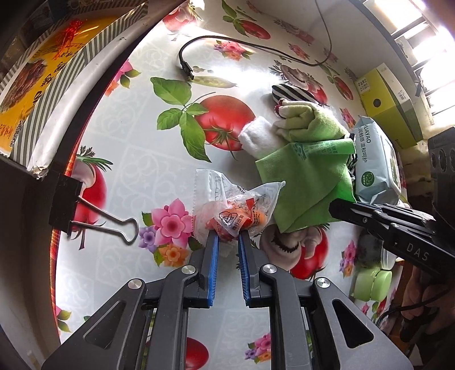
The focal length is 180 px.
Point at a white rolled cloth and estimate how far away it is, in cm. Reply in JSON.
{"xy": [257, 136], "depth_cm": 14.9}
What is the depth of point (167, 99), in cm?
15.2
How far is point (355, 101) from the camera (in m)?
0.302
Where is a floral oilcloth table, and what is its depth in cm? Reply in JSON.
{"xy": [128, 176], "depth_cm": 13.2}
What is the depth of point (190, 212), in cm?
14.4
